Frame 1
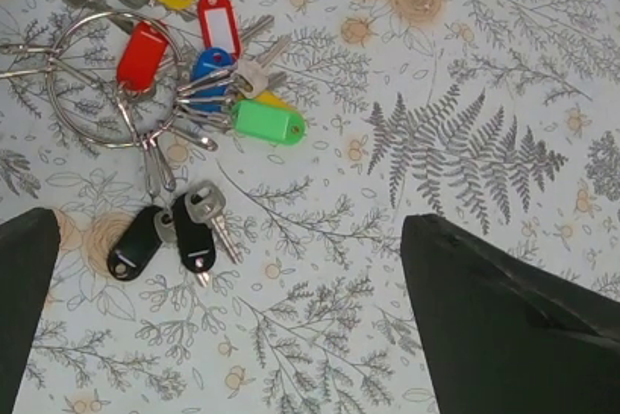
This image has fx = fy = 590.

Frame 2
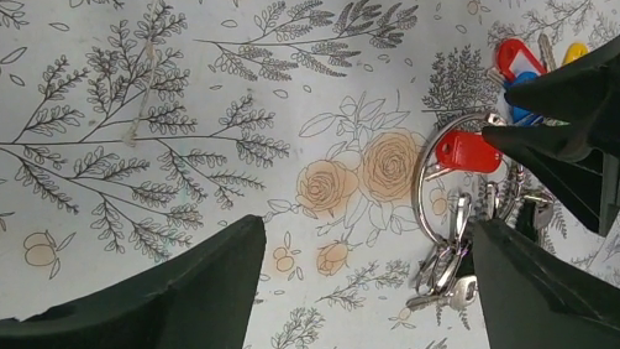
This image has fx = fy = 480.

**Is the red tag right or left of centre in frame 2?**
right

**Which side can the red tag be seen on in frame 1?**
left

